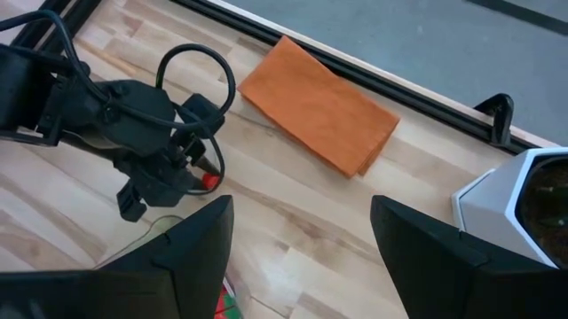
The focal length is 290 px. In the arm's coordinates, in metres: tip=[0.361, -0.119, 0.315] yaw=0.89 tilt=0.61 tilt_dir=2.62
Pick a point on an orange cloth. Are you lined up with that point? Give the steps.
Orange cloth: at (306, 98)
Where the gripper would land if it went straight down: (316, 225)
Offset right in the picture ≈ -0.011 m
Offset up in the picture ≈ 0.193 m
Picture right, in the arm's axes = (cos(yaw), sin(yaw)) = (cos(0.89), sin(0.89)) = (0.629, 0.777)
Picture up, in the arm's axes = (-sin(yaw), cos(yaw)) = (-0.777, 0.629)
Move = offset right × picture right + offset up × picture up = -0.011 × (0.629, 0.777) + 0.193 × (-0.777, 0.629) = (-0.157, 0.113) m
New position = tip + move = (0.361, -0.119) + (-0.157, 0.113) = (0.204, -0.006) m
Distance to move = √((-0.157)² + 0.113²) = 0.193 m
Lined up (within 0.02 m)? 0.193 ≥ 0.02, so no
